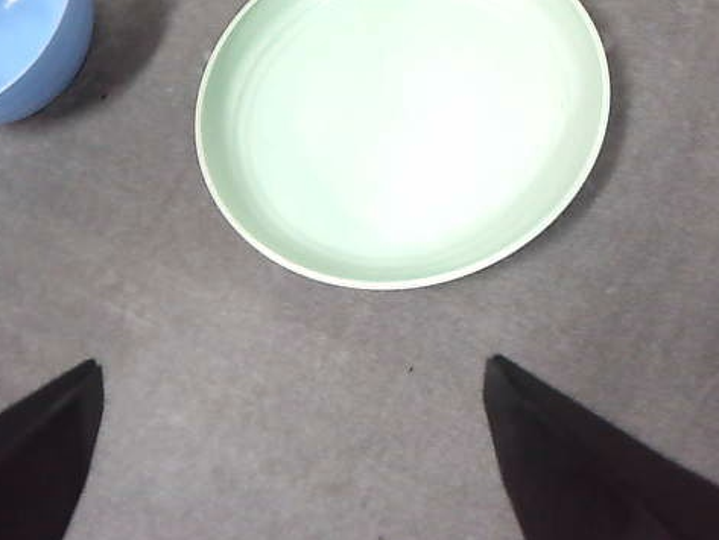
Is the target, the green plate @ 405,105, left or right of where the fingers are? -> With the gripper as reference, the green plate @ 405,105 sits to the right.
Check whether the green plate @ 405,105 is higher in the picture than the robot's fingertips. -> Yes.
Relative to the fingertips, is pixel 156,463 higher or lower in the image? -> In the image, pixel 156,463 appears lower than the fingertips.
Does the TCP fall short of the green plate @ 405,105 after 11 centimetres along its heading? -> Yes.
